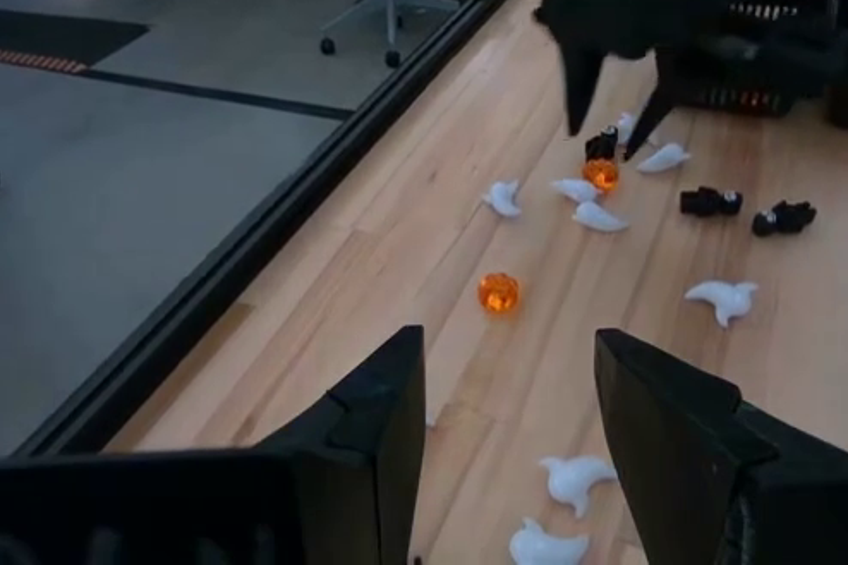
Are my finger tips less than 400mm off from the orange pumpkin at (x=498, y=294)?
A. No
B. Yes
B
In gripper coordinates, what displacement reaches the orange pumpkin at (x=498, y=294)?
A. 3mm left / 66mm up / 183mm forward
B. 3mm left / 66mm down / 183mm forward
B
